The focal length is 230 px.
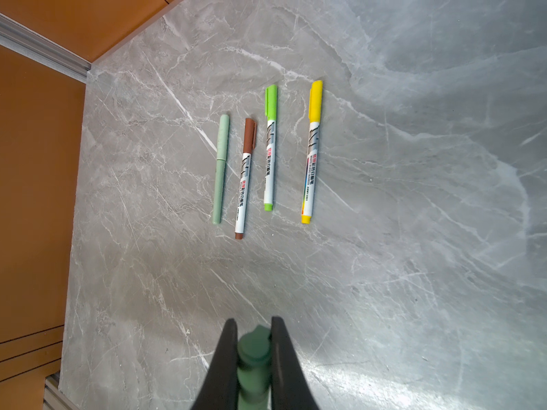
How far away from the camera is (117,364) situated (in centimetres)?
38.5

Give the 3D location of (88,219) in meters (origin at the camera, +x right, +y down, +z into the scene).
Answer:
(-0.411, 0.029, 0.477)

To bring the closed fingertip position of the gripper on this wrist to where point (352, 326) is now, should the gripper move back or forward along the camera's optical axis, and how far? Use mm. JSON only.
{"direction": "forward", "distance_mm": 127}

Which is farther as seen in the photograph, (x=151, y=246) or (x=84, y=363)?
(x=84, y=363)

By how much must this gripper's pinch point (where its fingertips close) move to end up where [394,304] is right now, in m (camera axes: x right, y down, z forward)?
(0.110, 0.032, 0.113)

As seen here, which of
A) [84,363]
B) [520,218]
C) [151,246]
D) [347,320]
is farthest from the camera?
[84,363]

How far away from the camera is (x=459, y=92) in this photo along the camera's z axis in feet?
0.659

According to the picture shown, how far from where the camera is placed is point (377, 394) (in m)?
0.209

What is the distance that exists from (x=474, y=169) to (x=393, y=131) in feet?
0.215

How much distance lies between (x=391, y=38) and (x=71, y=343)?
739mm

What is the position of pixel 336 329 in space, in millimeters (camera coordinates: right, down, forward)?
(59, 112, 229)

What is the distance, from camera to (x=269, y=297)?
26.3 centimetres

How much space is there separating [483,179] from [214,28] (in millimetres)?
377

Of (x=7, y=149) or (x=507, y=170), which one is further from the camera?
(x=7, y=149)

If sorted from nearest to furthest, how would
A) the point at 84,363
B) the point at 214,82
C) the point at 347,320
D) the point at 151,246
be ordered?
the point at 347,320
the point at 214,82
the point at 151,246
the point at 84,363

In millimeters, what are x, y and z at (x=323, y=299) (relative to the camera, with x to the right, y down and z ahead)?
(49, 88, 236)

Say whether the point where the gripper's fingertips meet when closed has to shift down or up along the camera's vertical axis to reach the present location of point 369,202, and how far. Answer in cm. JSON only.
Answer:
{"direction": "up", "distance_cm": 5.2}

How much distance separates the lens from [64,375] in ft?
1.547

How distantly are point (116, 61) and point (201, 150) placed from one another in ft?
1.180

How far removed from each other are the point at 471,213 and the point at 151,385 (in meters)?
0.447

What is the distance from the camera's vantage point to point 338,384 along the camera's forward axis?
0.734 ft

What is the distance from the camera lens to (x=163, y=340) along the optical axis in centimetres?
33.6

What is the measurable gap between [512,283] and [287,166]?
0.201m

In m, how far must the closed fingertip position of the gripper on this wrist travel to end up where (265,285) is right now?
0.175

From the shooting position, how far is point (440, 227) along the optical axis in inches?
7.85

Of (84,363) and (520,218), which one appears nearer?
(520,218)

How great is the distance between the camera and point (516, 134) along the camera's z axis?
0.184 m
